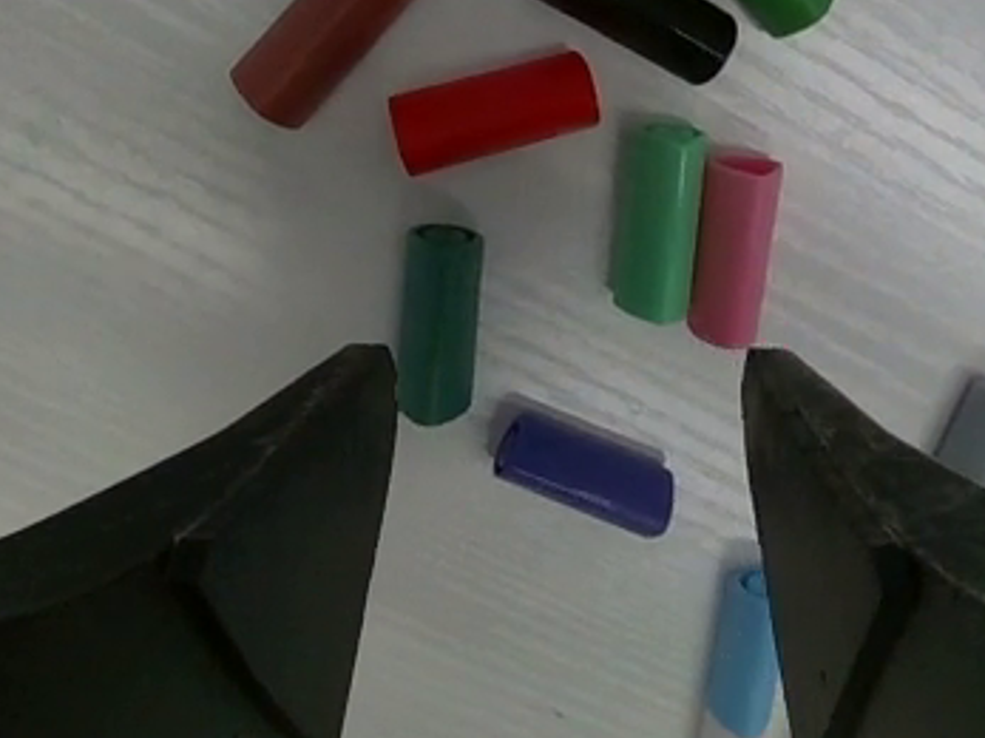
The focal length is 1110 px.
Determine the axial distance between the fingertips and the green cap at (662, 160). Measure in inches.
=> 1.4
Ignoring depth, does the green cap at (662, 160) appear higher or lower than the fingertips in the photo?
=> higher
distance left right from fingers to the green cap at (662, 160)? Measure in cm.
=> right by 1.4
